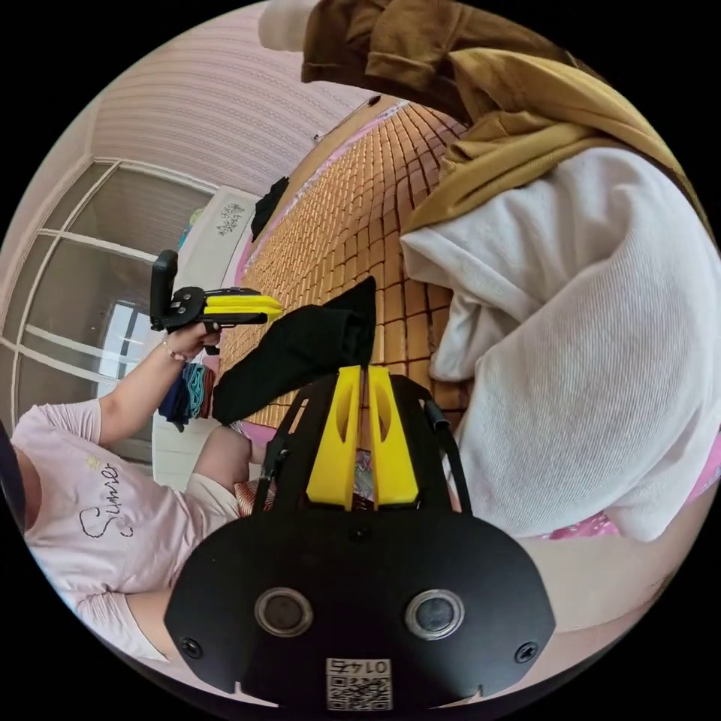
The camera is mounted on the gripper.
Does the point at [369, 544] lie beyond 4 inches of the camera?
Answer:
No
